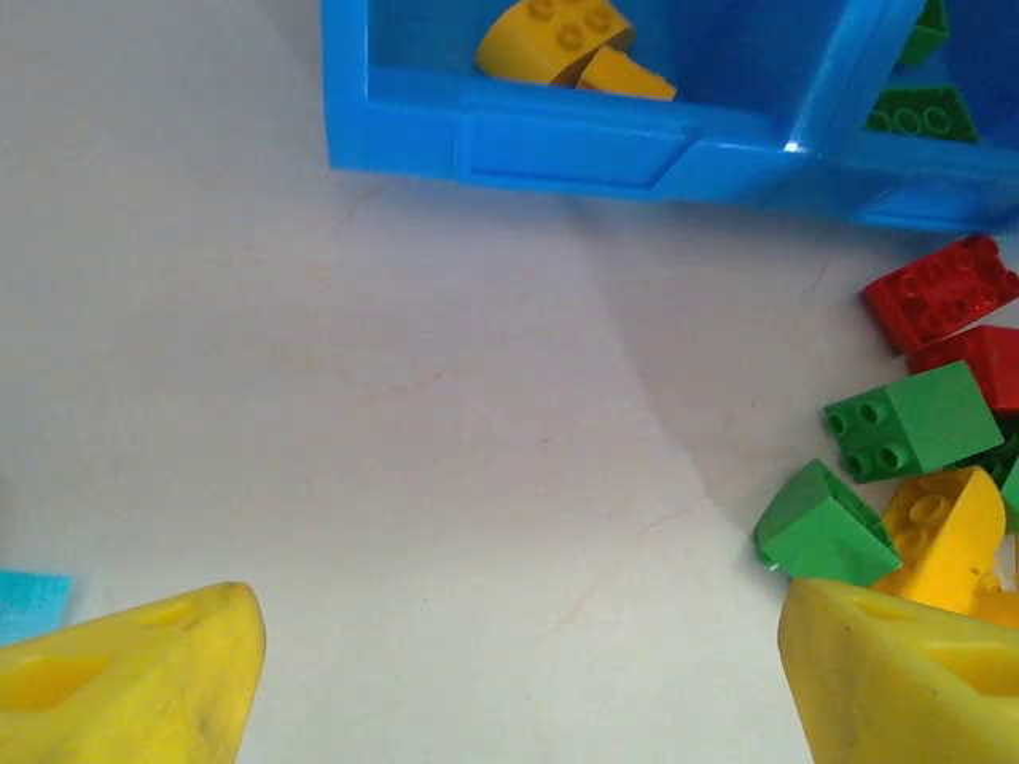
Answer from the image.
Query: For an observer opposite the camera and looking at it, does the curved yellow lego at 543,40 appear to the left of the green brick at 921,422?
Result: no
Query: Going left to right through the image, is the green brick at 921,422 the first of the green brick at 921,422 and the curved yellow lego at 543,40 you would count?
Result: no
